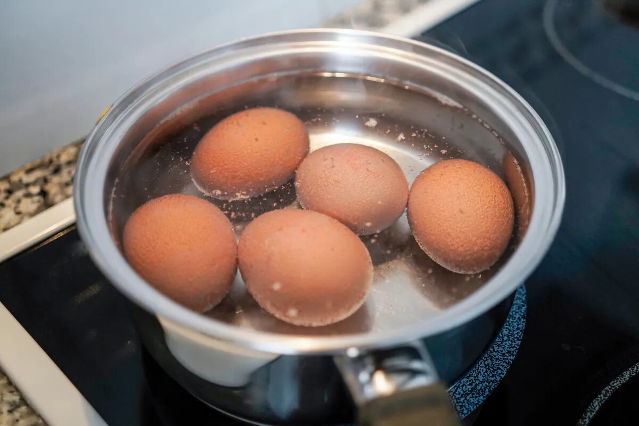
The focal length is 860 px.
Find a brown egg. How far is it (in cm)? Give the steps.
Position in the image: (304, 267)
Endpoints: (240, 238), (365, 294)
Size in the image = √((365 - 240)² + (294 - 238)²) = 137 px
Actual size ≈ 5.5 cm
Depth = focal length · actual size / size in the image = 860 · 5.5 / 137 = 34.5 cm
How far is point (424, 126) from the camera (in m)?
0.45
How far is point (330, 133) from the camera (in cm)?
45.8
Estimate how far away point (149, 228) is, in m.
0.36
